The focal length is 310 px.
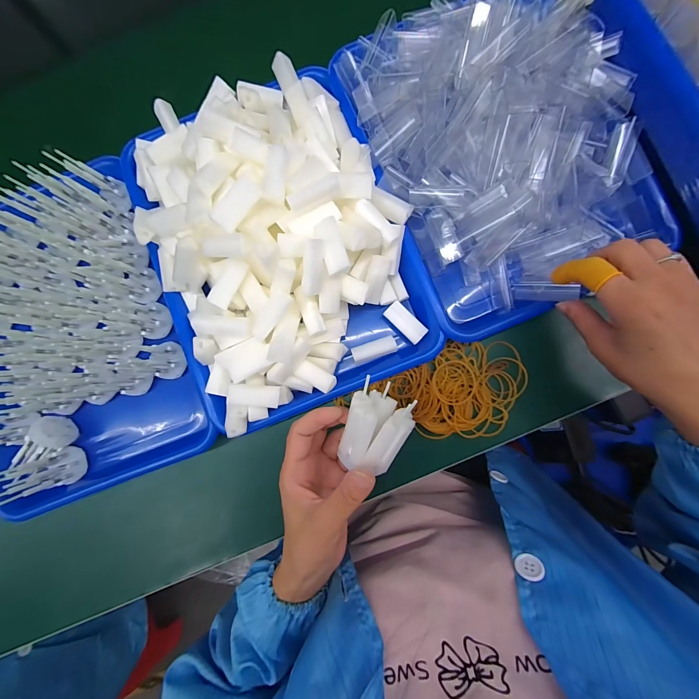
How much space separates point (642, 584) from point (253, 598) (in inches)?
12.36

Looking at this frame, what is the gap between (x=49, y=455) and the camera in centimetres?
31.4

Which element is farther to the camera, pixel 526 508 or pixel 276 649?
pixel 526 508

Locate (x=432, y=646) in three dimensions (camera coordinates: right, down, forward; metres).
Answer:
(0.059, 0.211, 0.219)

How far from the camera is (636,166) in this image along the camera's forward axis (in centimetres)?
29.6

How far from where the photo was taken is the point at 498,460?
1.334 ft

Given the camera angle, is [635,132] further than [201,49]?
No

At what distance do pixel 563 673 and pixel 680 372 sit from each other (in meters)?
0.199

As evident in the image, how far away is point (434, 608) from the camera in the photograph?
0.763 feet

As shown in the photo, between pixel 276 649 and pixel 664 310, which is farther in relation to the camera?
pixel 276 649

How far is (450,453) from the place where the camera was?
31.6cm

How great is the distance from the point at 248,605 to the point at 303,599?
1.95 inches

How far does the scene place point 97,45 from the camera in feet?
3.845

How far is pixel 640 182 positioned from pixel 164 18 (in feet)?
5.870

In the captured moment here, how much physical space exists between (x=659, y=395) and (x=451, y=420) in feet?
0.503

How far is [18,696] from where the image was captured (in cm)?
56.5

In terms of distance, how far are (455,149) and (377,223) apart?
113 millimetres

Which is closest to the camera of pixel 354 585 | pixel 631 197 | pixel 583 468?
pixel 354 585

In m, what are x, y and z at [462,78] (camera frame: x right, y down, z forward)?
(0.103, -0.246, 0.280)

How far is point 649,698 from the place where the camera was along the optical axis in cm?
16.4

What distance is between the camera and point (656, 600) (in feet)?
0.748

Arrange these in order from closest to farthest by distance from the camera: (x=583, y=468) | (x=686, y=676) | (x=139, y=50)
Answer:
(x=686, y=676), (x=583, y=468), (x=139, y=50)

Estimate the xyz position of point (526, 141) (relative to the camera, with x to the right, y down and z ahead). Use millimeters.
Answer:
(162, -190, 283)
